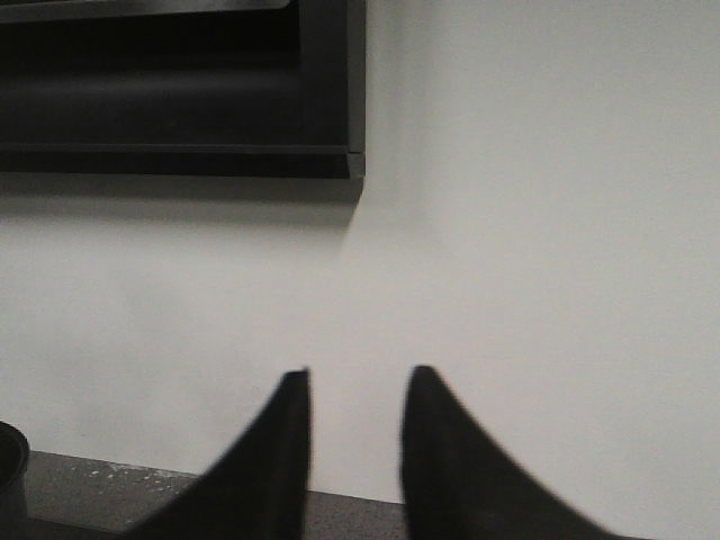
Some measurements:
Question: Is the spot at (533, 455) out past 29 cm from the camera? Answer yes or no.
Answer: yes

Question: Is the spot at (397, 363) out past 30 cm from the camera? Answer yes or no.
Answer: yes

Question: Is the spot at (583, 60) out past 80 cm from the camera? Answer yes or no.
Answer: no

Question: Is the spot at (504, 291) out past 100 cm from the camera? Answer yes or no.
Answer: no

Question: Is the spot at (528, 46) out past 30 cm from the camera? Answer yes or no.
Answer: yes

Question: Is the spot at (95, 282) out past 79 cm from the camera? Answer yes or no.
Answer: no

